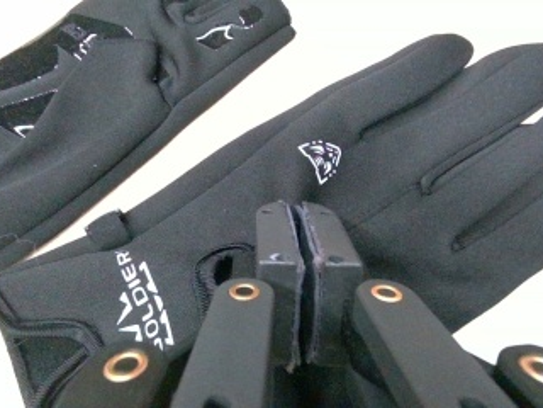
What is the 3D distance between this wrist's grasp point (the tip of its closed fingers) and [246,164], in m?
0.024

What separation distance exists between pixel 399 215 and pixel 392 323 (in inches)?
2.03

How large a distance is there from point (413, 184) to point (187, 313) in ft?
0.243

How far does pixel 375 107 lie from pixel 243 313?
0.292 feet

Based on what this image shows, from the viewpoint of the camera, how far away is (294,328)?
7.9cm

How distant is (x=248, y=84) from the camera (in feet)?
0.517

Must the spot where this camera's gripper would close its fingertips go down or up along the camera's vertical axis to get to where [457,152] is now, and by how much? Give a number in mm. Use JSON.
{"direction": "up", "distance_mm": 24}

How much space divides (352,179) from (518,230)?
46 mm

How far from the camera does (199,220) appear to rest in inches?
4.14

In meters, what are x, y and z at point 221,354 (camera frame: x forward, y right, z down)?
(0.053, -0.007, 0.022)

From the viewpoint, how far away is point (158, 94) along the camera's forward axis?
143 millimetres

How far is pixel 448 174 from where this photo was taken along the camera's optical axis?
0.111 m

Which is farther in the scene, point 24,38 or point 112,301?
point 24,38

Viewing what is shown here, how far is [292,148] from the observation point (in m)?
0.113

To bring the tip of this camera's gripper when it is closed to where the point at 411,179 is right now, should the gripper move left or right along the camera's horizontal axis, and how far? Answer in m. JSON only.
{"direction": "right", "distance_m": 0.038}

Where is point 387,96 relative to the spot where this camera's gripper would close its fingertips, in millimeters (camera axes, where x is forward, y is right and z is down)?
(13, 35, -45)

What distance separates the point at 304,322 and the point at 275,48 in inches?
4.91

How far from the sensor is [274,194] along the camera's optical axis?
10.8 centimetres

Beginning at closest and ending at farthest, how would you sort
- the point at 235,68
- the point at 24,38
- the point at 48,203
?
1. the point at 48,203
2. the point at 235,68
3. the point at 24,38

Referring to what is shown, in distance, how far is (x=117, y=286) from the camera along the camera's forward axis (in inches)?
3.69

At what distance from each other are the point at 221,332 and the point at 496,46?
0.163 metres

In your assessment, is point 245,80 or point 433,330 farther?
point 245,80

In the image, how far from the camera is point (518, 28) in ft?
0.515

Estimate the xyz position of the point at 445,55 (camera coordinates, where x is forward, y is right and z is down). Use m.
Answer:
(0.132, 0.061, -0.052)

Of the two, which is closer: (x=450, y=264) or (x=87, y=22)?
(x=450, y=264)

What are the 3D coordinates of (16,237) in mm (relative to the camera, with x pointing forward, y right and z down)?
(128, -92, 12)

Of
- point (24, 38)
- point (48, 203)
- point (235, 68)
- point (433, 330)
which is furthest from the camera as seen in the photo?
point (24, 38)
